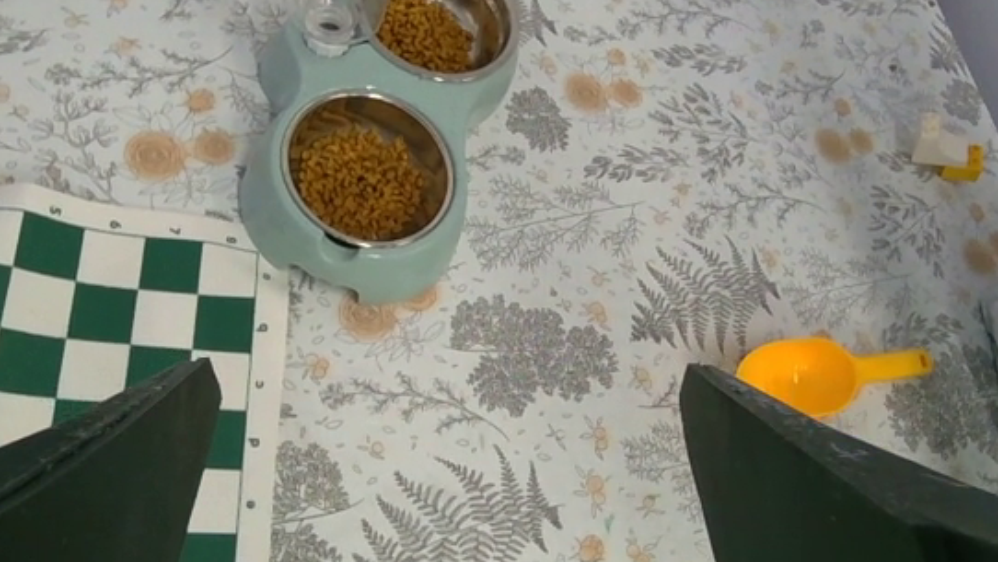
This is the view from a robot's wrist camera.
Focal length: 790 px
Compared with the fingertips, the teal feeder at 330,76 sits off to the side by 9 cm to the left.
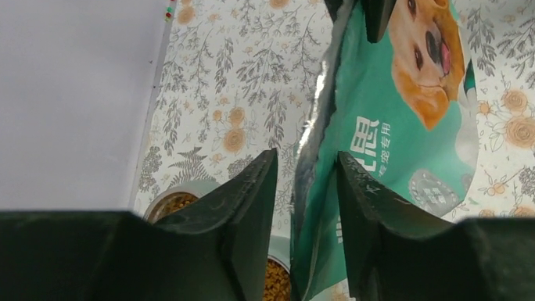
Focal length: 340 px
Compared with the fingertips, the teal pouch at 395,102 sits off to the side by 5 cm to the right.
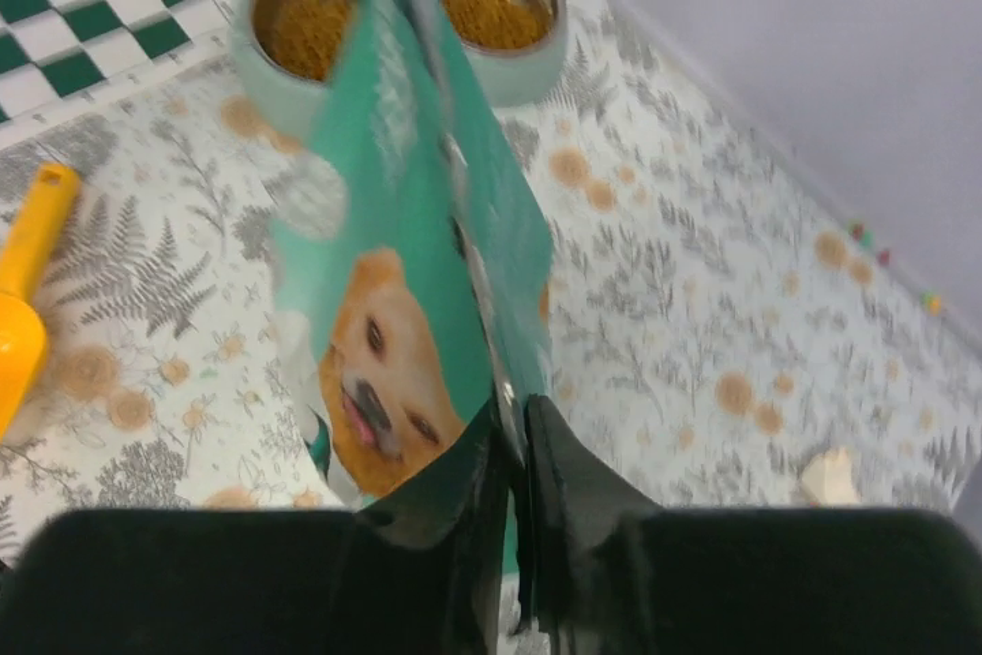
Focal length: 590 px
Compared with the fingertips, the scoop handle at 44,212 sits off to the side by 34 cm to the left.
